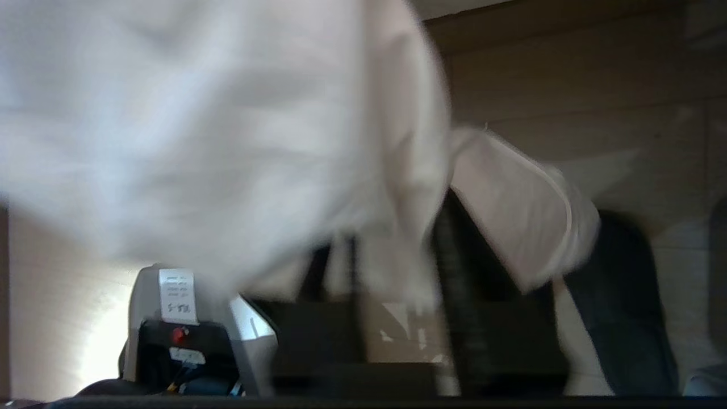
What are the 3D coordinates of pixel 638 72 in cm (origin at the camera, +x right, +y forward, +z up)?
(39.1, 52.0, 19.0)

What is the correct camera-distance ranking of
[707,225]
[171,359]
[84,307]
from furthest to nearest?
[84,307]
[171,359]
[707,225]

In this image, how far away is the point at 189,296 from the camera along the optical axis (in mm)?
653

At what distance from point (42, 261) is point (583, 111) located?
186.8cm

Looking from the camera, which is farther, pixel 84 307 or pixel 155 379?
pixel 84 307

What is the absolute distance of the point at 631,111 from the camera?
0.529 meters

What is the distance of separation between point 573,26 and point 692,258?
0.381 meters

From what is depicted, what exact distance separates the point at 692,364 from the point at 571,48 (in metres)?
0.510

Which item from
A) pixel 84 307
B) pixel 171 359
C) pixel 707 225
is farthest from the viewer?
pixel 84 307

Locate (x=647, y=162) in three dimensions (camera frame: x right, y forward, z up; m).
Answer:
(0.411, 0.530, 0.063)

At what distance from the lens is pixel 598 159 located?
557mm

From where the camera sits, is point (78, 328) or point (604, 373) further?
point (78, 328)

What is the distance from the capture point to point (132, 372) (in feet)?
2.473

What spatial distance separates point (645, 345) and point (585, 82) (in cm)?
41.1

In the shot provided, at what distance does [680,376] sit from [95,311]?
63.15 inches

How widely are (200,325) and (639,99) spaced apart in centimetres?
78.8

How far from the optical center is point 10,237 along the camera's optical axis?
156.0 centimetres

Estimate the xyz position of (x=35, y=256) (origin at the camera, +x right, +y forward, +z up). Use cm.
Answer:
(-133.4, 146.0, -20.6)

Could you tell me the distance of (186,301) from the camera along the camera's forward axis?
2.158 ft

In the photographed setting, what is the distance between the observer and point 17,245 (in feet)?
5.035

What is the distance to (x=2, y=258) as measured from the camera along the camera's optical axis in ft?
5.172

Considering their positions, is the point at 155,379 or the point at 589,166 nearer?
the point at 589,166

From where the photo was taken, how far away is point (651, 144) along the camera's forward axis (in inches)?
20.63
